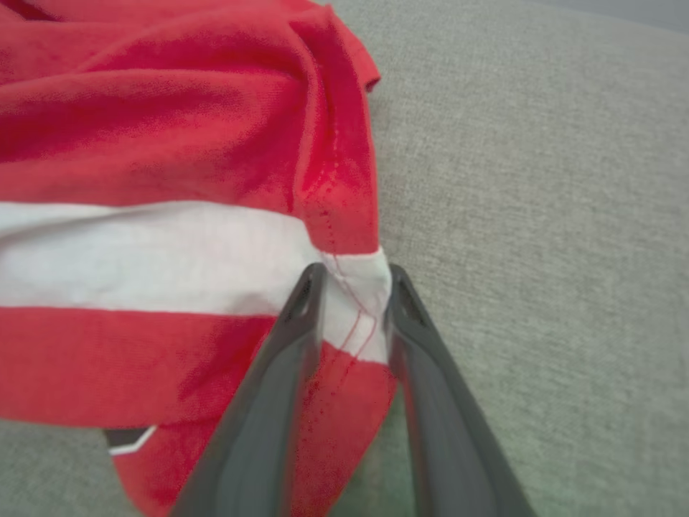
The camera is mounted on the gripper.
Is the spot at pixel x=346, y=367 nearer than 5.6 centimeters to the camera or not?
No.
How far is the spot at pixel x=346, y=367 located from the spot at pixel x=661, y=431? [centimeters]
Best guess: 8.4 centimeters.
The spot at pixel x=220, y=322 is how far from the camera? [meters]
It's 0.095 meters away.
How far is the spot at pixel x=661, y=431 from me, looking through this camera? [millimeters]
Roughly 85 millimeters.
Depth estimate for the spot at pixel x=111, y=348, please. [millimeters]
Roughly 93 millimeters from the viewpoint.
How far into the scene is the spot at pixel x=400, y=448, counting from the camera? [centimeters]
Roughly 8.7 centimeters.
